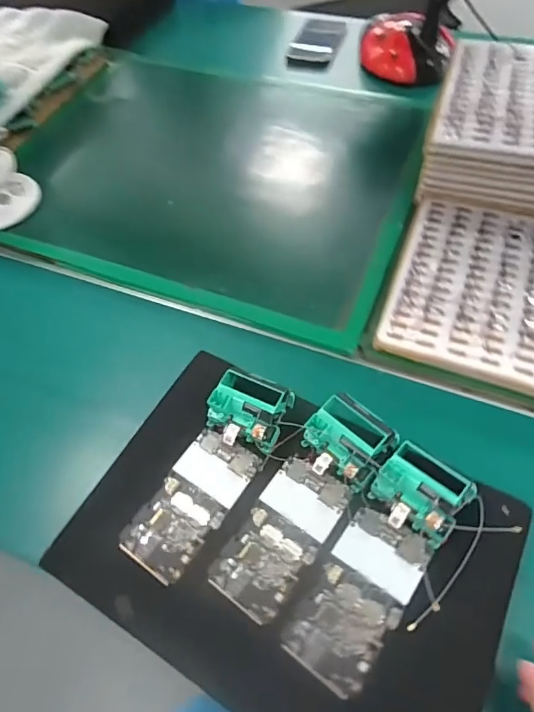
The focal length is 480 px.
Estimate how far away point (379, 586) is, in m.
0.36
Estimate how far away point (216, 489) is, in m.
0.42
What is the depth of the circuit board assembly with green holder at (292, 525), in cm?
41.5
